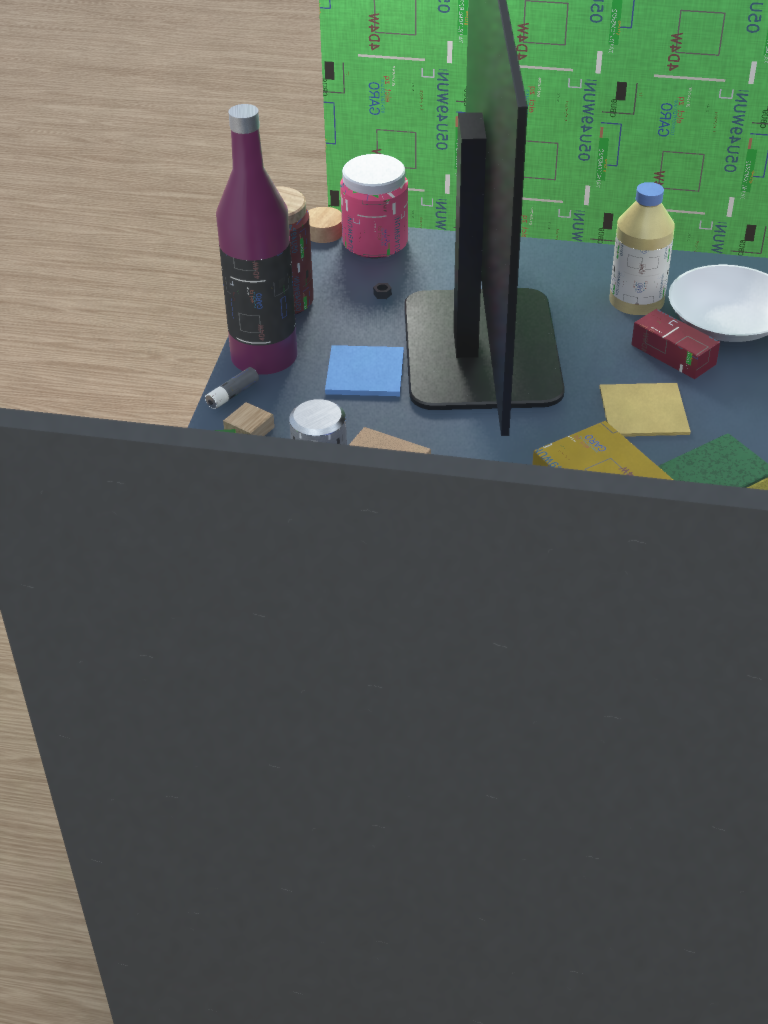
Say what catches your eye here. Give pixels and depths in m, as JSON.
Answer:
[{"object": "monitor", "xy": [486, 254], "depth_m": 1.522}, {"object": "bottle", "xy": [642, 253], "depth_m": 1.667}]

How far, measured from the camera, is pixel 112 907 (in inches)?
56.46

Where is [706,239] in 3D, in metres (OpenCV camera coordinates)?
(0.473, -0.400, 2.158)

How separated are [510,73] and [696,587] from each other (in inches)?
19.08

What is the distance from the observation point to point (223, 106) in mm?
3414

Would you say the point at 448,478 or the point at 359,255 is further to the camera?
the point at 359,255

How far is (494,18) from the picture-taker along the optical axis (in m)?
1.362

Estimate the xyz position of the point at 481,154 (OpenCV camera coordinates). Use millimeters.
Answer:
(98, -360, 1480)

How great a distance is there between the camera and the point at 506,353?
1.341 meters

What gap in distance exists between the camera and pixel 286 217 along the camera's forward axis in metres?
1.546

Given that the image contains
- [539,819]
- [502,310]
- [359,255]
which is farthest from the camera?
[359,255]

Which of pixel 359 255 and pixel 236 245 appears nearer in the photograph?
pixel 236 245

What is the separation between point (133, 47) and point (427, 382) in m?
2.367

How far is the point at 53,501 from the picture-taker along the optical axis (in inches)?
41.99

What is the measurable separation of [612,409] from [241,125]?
1.610 ft

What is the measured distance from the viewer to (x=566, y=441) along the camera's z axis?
1476 mm

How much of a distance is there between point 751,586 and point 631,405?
0.617m

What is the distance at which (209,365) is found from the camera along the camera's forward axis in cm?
267.6
